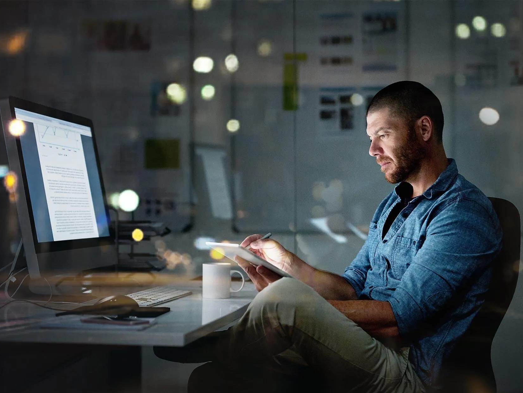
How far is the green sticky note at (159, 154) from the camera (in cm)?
243.6
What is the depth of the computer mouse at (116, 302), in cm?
106.8
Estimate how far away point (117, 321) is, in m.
0.923
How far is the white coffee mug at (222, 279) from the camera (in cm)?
138.5
